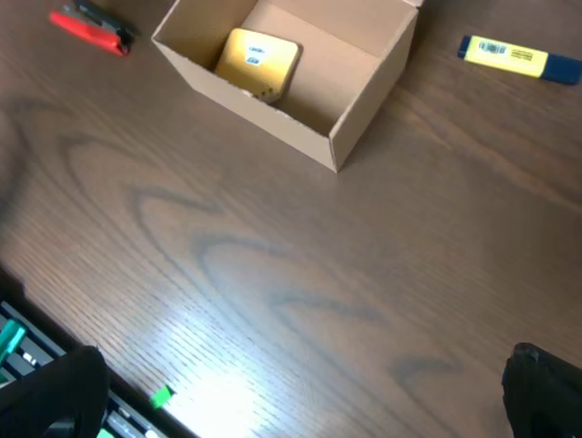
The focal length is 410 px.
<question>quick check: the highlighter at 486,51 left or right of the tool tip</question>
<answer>Right</answer>
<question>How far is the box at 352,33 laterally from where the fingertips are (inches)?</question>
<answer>2.0 in to the right</answer>
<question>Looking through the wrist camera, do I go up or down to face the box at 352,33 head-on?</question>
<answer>Up</answer>
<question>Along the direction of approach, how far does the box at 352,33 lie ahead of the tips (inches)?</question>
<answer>Around 15.6 in</answer>
